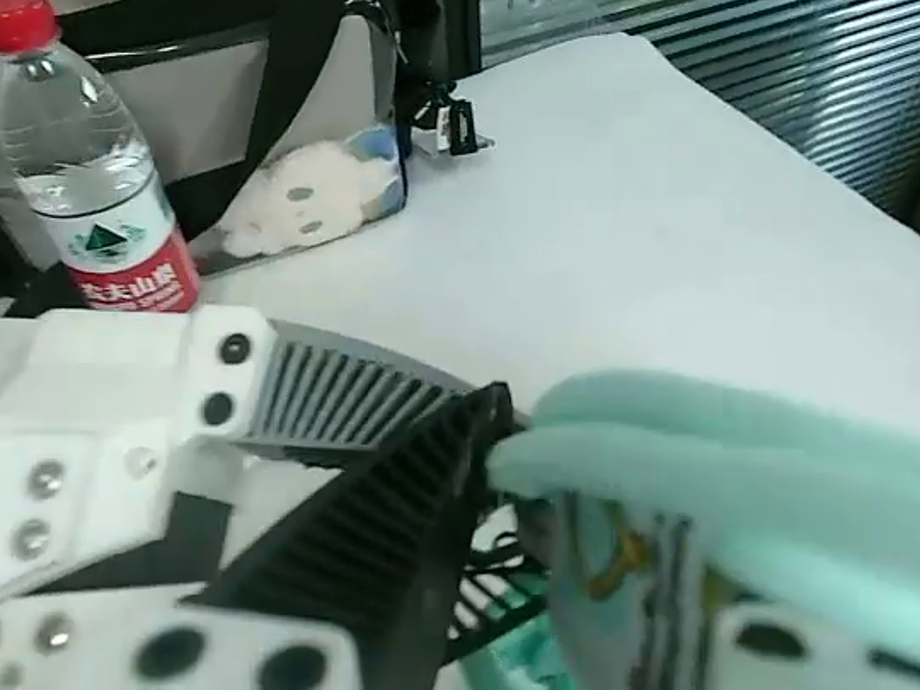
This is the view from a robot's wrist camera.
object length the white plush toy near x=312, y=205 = 0.13 m.
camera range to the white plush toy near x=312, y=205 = 0.52 m.
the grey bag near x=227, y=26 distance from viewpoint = 0.43 m.
